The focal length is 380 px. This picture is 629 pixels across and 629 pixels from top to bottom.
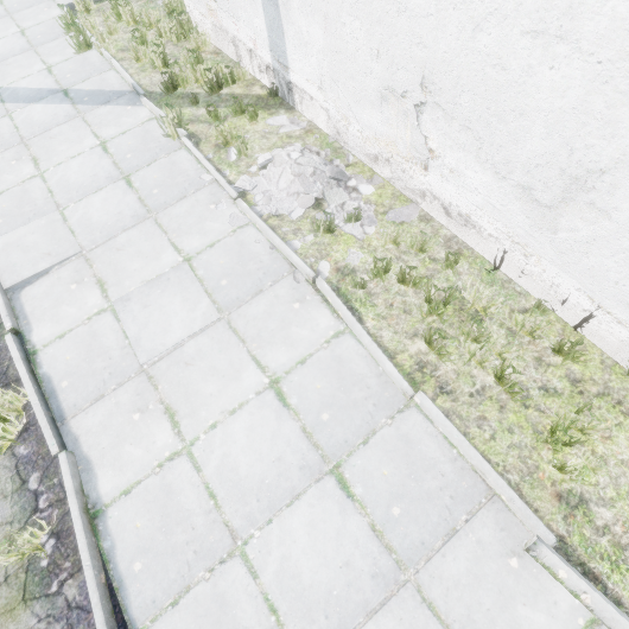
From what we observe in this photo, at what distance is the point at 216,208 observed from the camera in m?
5.13

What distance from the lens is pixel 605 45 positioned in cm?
228

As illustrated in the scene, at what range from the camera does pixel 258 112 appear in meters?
6.02

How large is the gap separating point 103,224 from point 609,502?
6.34 m

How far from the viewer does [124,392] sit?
13.3 ft

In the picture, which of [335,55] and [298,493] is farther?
[335,55]

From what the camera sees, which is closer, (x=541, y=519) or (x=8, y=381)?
(x=541, y=519)

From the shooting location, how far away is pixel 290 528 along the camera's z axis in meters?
3.35

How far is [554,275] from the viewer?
12.2 feet

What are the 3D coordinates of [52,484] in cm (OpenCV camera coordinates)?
(-247, 160, 369)

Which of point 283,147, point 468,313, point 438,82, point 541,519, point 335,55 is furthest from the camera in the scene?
point 283,147

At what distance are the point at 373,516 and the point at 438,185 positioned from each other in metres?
3.49

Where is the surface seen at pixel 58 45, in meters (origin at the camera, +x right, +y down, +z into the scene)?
(-5.26, -5.55, 7.60)

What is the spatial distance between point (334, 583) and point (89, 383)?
3085mm

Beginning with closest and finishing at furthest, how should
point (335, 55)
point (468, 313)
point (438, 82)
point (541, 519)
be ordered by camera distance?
point (541, 519), point (438, 82), point (468, 313), point (335, 55)

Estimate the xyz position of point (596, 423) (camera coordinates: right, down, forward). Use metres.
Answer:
(2.58, 0.98, 3.50)

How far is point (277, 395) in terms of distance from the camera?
3.88 metres

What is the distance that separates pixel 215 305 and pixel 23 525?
2.64 meters

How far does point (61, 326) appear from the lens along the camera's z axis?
4.49 m

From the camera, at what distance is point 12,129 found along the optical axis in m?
6.38

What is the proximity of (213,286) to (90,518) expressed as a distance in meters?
2.52

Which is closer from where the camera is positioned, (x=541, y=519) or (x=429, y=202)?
(x=541, y=519)

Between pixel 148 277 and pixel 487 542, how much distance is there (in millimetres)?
4435
